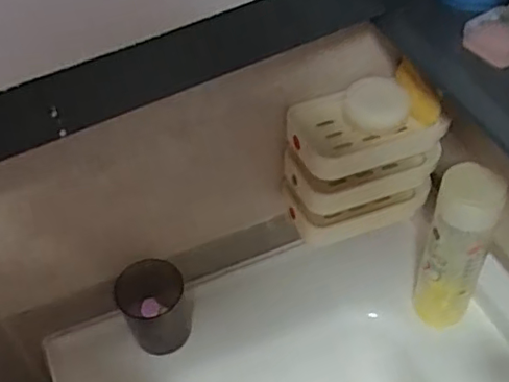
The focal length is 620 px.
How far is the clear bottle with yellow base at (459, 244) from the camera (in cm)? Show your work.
Opposite edges: (482, 165), (427, 323)
Actual span ≈ 17.0 cm
Apparent span = √((482 − 427)² + (323 − 165)²) = 167 px
Depth = focal length × actual span ÷ apparent span = 620 × 17.0 ÷ 167 = 63.1 cm
